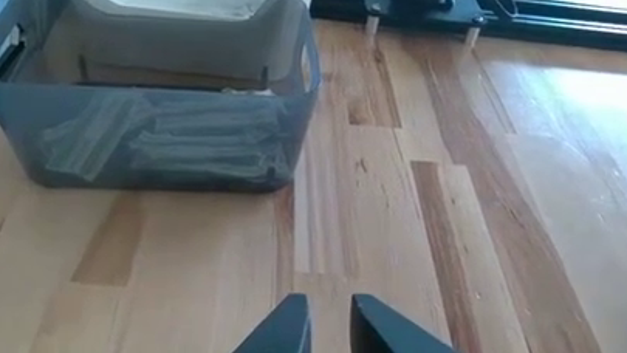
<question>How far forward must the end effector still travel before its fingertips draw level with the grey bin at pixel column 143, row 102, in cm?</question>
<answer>19.3 cm.</answer>
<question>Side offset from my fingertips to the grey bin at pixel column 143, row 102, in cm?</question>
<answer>Left by 9.3 cm.</answer>
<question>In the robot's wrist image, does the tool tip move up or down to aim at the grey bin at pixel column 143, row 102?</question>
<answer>Up.</answer>
